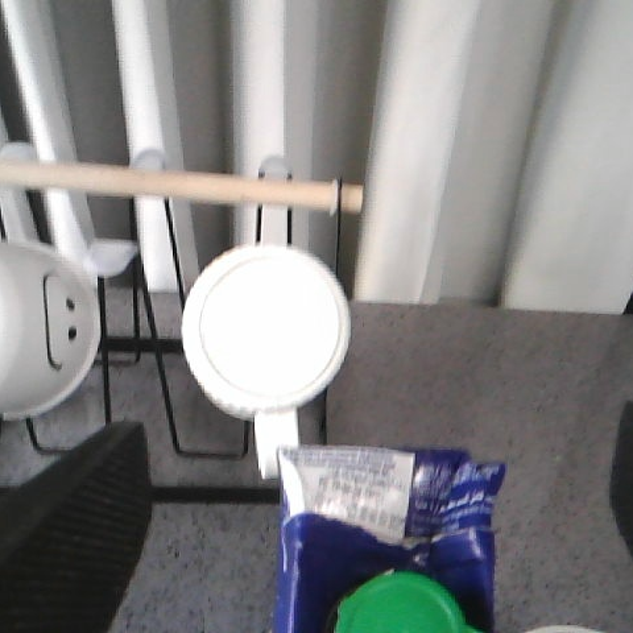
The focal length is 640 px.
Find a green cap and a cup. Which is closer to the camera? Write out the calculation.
Green cap: pixel (400, 600), depth ≈ 15.2 cm
Cup: pixel (36, 300), depth ≈ 30.1 cm
Comparison: 15.2 < 30.1
Answer: green cap
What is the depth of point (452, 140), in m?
0.453
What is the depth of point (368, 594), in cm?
15.4
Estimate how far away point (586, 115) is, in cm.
47.4
